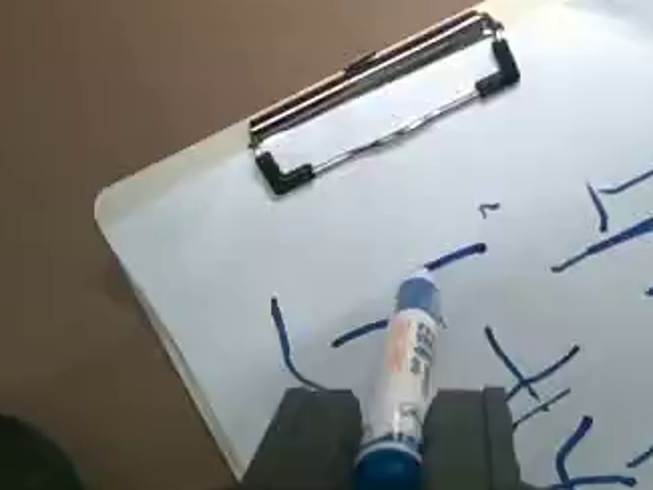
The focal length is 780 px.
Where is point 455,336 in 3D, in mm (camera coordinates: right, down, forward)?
(47, 33, 280)

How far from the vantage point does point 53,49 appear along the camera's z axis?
287mm

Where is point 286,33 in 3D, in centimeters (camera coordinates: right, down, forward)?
(-1.4, -7.4, 27.2)

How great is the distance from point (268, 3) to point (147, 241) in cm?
9.5

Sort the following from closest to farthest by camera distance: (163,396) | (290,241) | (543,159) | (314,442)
(314,442) → (543,159) → (290,241) → (163,396)

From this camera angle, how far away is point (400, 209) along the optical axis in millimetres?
274

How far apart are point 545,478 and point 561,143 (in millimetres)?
124

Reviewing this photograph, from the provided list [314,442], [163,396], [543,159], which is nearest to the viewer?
[314,442]

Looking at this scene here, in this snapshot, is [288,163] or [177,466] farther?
[177,466]

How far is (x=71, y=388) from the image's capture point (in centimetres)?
31.1

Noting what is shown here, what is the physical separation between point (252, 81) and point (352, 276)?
0.254 feet

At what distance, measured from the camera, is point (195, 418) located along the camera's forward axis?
1.002 feet

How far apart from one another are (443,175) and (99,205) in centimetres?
12.4

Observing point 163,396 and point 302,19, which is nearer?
point 302,19

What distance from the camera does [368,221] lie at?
0.276 meters

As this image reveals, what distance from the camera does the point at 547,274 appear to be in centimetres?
27.0

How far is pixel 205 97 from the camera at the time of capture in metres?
0.281

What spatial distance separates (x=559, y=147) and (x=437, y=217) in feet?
0.162

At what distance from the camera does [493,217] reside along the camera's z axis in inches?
10.60

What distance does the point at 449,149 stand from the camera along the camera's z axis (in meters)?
0.266

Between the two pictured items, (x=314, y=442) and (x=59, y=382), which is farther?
(x=59, y=382)

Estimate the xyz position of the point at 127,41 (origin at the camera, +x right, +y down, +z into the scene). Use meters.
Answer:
(-0.069, -0.072, 0.282)

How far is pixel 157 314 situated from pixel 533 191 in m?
0.142
